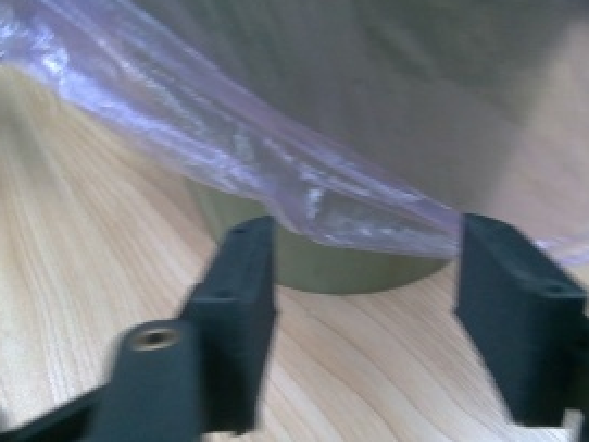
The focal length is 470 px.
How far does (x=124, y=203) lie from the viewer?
0.878 ft

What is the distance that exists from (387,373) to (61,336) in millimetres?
141

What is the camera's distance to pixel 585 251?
221 mm

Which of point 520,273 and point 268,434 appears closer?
point 520,273

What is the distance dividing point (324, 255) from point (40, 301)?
135mm

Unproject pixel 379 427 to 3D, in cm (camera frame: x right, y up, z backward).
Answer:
(3.2, -7.7, -17.5)

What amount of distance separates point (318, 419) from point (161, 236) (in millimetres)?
124

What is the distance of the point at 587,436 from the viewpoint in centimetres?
6.7

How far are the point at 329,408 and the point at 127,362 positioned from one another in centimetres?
13.3

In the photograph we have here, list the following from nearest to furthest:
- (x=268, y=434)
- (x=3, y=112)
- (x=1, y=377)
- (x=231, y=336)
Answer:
(x=231, y=336), (x=268, y=434), (x=1, y=377), (x=3, y=112)

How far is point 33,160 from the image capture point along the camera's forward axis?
0.992 feet

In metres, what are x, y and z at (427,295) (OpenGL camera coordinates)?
(0.061, -0.034, -0.214)

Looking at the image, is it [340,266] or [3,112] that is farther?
[3,112]

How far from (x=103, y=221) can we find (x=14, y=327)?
0.219 ft

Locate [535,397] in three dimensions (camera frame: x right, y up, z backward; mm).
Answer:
(39, -28, -74)

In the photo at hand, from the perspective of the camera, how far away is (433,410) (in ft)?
0.583

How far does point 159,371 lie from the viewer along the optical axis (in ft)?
0.204

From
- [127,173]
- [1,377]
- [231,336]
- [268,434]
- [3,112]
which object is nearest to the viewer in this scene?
[231,336]

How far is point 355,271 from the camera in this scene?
0.671 feet

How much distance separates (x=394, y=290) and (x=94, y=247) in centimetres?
15.2

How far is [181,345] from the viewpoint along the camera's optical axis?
0.219ft

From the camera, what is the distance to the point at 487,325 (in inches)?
3.31

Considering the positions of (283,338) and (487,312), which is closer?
(487,312)
